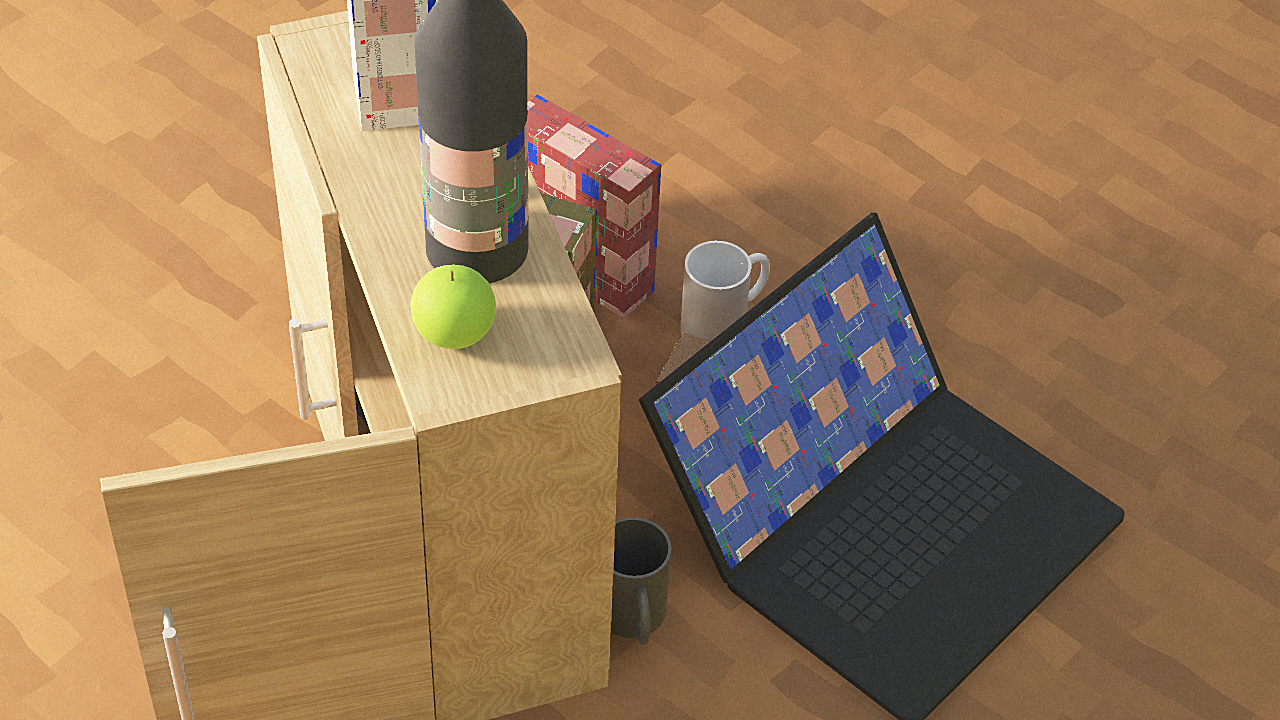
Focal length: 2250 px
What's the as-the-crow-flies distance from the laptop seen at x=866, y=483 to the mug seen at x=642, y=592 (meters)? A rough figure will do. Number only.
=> 0.3
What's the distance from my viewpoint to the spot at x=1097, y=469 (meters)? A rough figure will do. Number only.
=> 2.4
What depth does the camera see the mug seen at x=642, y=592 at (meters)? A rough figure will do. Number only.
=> 2.1
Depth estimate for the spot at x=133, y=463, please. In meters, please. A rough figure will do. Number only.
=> 2.3
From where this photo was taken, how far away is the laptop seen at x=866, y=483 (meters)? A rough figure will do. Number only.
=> 2.3
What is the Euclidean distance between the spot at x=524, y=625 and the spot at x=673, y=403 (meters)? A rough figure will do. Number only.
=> 0.3
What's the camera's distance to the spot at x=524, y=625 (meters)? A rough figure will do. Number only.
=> 2.1
